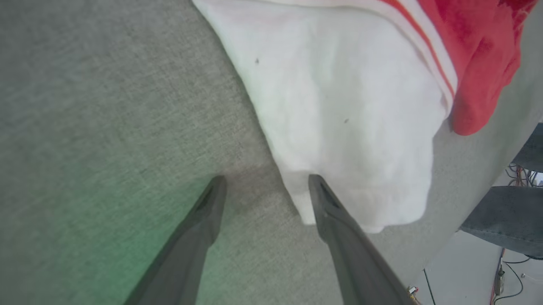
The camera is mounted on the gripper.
How far is the spot at <209, 201> from me, looking through this camera?
Looks like 3.4 in.

How far is the spot at <182, 13> from me, looking through this camera?
Looks like 3.9 in.

How far is the spot at <232, 23> from me, looking through this camera?
Looks like 3.7 in.

